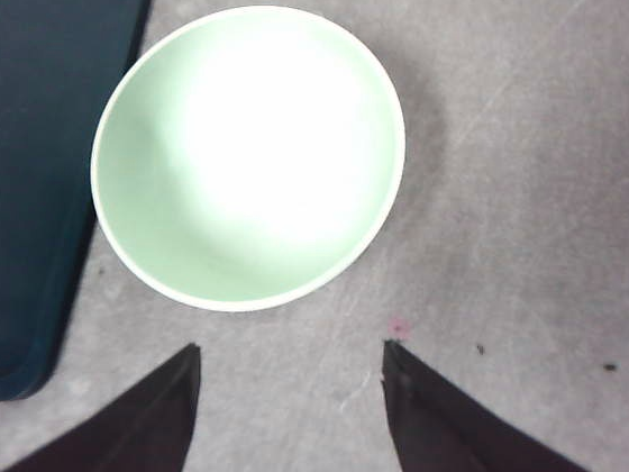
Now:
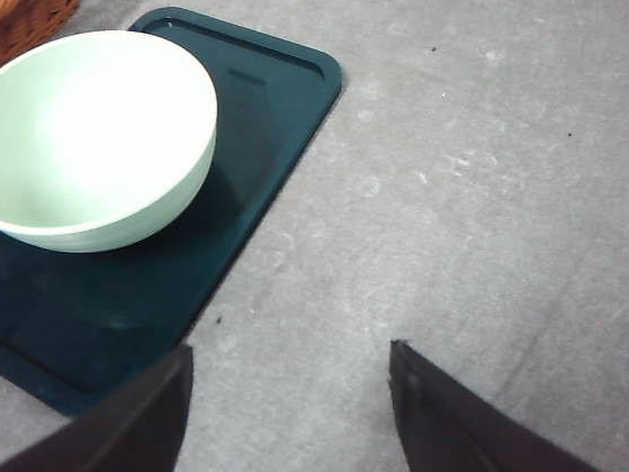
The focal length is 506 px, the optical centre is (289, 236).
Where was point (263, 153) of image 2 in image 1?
[92, 89]
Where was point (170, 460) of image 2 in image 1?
on the gripper
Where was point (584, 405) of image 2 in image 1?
[440, 238]
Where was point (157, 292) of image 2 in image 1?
[36, 266]
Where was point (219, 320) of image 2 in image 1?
[101, 271]
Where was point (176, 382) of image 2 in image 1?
on the gripper
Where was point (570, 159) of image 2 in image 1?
out of view
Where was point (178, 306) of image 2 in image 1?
[57, 272]
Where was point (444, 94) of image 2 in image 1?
out of view
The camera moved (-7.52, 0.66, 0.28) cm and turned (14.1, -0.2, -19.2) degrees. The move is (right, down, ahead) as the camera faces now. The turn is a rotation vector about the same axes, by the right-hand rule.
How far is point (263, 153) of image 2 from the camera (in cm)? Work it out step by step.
Match in image 1: (92, 89)
Lens distortion: small
With the camera's turn undone = (92, 89) rotated by (-14.1, 0.2, 19.2) degrees = (140, 163)
Parallax in x = 140 - 263 = -123 px
Pixels from centre = 140 - 289 = -149 px
Depth = (focal length * move right - pixels from centre * move ahead) / parallax = (506 * (-7.52) - (-149) * 0.28) / (-123) = (-3805.12 - (-41.72)) / (-123) = -3763.4 / (-123) = 30.6 cm
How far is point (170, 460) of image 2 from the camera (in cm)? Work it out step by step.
Match in image 1: it moves with the camera, so can't triangulate
Estimated depth: about 10.6 cm
